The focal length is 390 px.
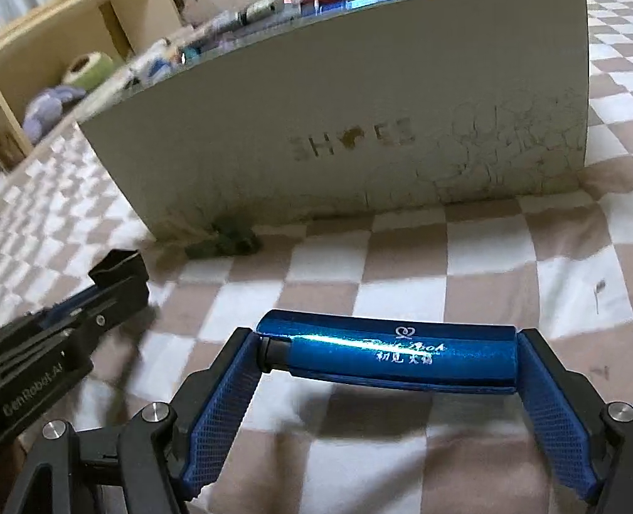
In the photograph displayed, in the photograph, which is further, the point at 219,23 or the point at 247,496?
the point at 219,23

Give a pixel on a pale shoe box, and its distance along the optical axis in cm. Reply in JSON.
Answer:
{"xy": [359, 139], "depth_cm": 18.3}

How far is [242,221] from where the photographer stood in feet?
0.807

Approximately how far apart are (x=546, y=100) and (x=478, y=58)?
39mm

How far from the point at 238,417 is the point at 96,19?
141.7 cm

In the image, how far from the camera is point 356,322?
115mm

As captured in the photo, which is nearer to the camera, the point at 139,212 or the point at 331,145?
the point at 331,145

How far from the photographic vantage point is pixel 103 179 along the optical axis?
1.379 ft

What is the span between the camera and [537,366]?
0.082 m

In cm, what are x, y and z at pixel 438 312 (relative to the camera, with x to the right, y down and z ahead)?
(4.8, 2.2, 14.7)

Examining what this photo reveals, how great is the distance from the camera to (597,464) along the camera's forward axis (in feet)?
0.168

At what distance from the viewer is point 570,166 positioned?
16.3cm

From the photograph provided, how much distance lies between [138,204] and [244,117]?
0.127 metres

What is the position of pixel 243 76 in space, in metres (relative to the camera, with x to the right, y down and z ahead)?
(-0.038, -0.084, 0.169)

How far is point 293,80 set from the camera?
0.166 metres

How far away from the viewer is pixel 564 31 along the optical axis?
0.379 feet

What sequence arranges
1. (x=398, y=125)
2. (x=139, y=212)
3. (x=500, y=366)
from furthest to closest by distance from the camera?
(x=139, y=212) → (x=398, y=125) → (x=500, y=366)

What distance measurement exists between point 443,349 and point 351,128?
0.393ft
